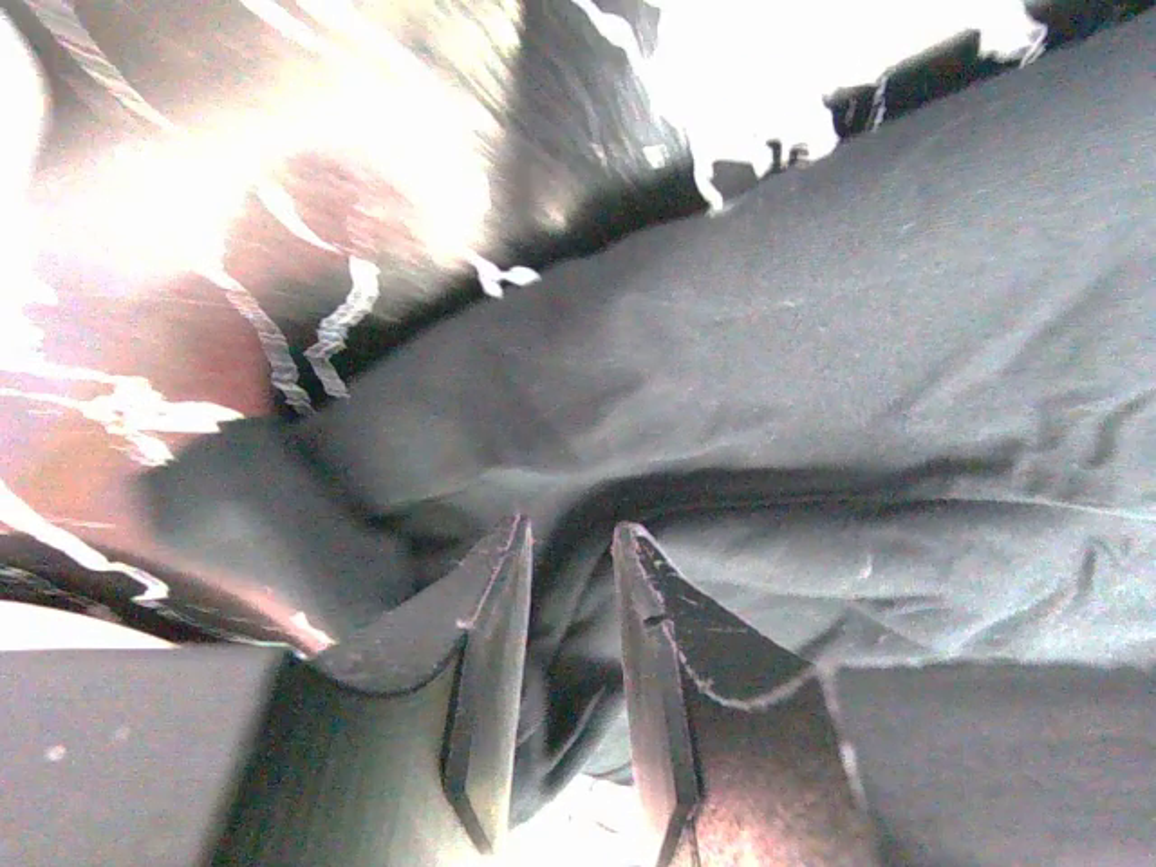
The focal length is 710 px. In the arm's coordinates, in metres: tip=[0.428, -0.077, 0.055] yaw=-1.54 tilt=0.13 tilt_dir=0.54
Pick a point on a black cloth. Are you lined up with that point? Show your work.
Black cloth: at (860, 389)
Where the gripper would land: (582, 424)
Error right in the image ~ 0.065 m
Error up in the image ~ 0.013 m
Image right, in the arm's axes = (cos(yaw), sin(yaw)) = (cos(-1.54), sin(-1.54)) = (0.031, -1.000)
Image up, in the arm's axes = (-sin(yaw), cos(yaw)) = (1.000, 0.031)
Move = error right * image right + error up * image up = 0.065 * (0.031, -1.000) + 0.013 * (1.000, 0.031) = (0.015, -0.065) m
Target = tip + move = (0.428, -0.077) + (0.015, -0.065) = (0.443, -0.142) m
Length of the move = sqrt(0.015**2 + (-0.065)**2) = 0.067 m
Lined up (within 0.02 m)? 0.067 >= 0.02, so no
